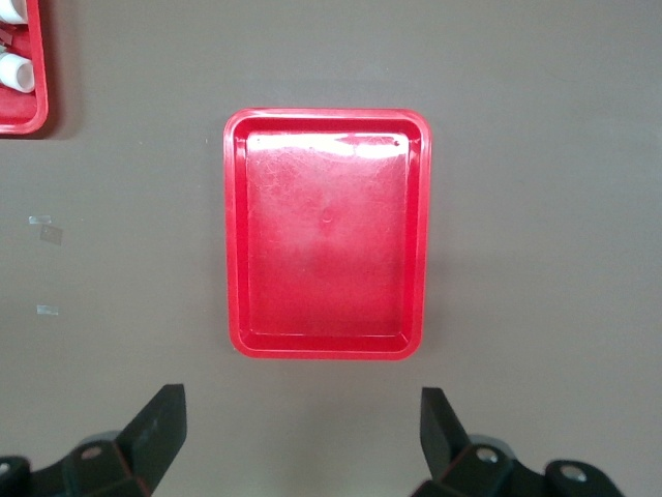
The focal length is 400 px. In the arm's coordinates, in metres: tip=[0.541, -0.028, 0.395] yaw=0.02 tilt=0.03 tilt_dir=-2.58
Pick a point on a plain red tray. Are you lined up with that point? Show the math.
Plain red tray: at (327, 185)
Going straight down, the gripper lands at: (329, 255)
Offset right in the image ~ -0.001 m
Offset up in the image ~ 0.096 m
Image right, in the arm's axes = (cos(yaw), sin(yaw)) = (cos(0.02), sin(0.02)) = (1.000, 0.020)
Image up, in the arm's axes = (-sin(yaw), cos(yaw)) = (-0.020, 1.000)
Move = offset right * image right + offset up * image up = -0.001 * (1.000, 0.020) + 0.096 * (-0.020, 1.000) = (-0.003, 0.096) m
Goal = tip + move = (0.541, -0.028) + (-0.003, 0.096) = (0.538, 0.068) m
Distance to move = sqrt((-0.003)**2 + 0.096**2) = 0.096 m
Lined up (within 0.02 m)? 0.096 >= 0.02, so no
